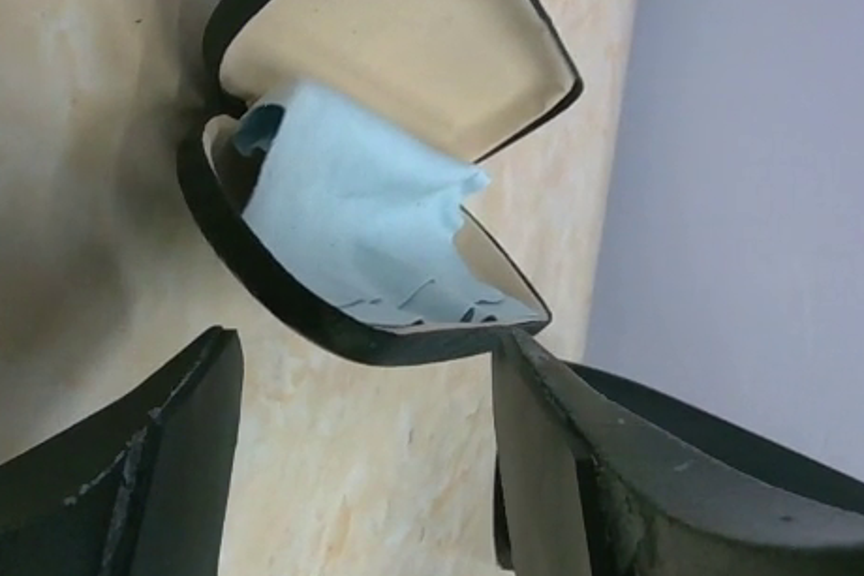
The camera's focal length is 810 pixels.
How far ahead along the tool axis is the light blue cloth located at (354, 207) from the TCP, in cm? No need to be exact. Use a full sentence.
The along-axis distance from the fingertips to the light blue cloth located at (354, 207) works out to 5 centimeters.
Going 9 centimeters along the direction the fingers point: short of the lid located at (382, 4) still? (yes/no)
no
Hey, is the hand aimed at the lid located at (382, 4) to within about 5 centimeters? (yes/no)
yes
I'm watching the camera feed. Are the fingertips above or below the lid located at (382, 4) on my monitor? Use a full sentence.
In the photo, the fingertips are below the lid located at (382, 4).
